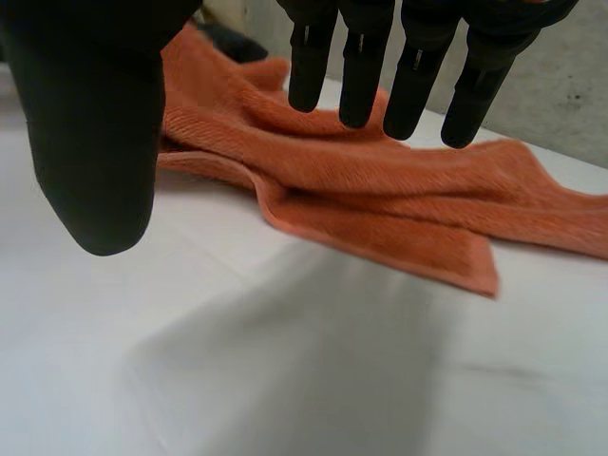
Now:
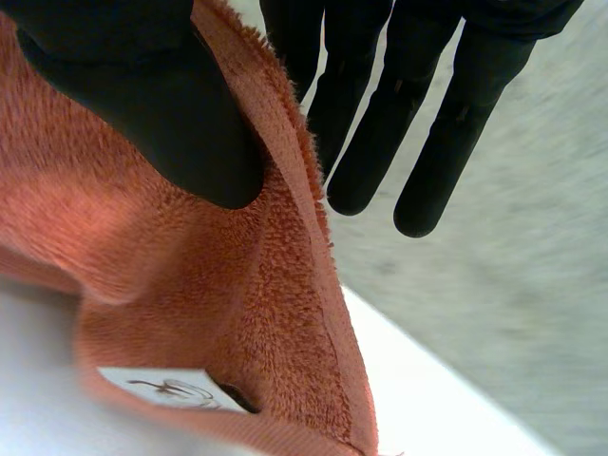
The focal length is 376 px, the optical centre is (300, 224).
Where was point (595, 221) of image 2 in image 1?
out of view
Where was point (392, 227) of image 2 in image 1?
[575, 49]
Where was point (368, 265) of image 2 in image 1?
[548, 108]
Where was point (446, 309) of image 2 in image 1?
out of view
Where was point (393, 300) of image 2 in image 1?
[593, 137]
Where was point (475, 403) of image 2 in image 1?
out of view
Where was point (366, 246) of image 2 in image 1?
[541, 86]
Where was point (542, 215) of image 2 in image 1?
out of view
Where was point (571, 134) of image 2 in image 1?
out of view
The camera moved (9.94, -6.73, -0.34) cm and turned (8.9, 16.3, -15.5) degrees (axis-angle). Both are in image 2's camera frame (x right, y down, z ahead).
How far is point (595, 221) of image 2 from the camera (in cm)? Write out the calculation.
In image 1: out of view, so can't triangulate
Depth ≈ 50.1 cm
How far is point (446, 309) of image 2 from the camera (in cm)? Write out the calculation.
In image 1: out of view, so can't triangulate
Depth ≈ 58.9 cm
